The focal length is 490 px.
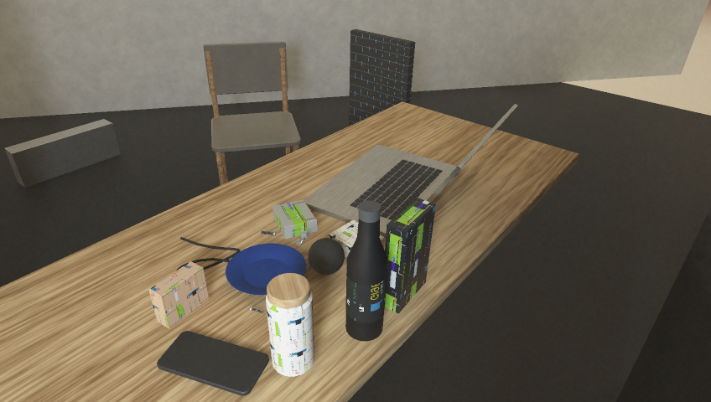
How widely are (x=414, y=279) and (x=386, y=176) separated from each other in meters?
0.411

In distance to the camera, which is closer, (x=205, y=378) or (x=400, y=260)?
(x=205, y=378)

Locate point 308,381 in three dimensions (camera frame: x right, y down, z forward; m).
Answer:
(-0.066, 0.257, 0.695)

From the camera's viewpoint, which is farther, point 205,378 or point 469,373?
point 469,373

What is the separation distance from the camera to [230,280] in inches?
33.37

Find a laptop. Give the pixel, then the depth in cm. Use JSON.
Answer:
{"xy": [387, 182], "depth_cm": 115.7}

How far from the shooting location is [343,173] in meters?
1.192

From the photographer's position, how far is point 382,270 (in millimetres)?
697

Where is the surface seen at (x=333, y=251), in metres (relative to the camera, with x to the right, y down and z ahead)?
(-0.039, 0.089, 0.855)

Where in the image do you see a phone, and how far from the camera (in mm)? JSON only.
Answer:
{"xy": [214, 363], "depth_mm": 708}

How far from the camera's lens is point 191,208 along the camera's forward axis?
3.497 feet

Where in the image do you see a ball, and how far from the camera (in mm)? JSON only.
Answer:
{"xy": [326, 256], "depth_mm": 851}

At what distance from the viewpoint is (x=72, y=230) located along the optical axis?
2.540 m

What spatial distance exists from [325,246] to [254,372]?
24.8 centimetres

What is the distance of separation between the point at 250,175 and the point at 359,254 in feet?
1.947

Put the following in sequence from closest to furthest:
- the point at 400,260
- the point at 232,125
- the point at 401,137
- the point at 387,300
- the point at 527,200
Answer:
the point at 400,260, the point at 387,300, the point at 527,200, the point at 401,137, the point at 232,125

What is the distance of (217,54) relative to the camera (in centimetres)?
252.2

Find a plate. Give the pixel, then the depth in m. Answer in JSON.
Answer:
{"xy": [262, 266], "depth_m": 0.900}

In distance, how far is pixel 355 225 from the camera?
0.971 meters

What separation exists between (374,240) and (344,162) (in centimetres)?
61.1

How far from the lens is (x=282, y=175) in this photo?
1.202 metres
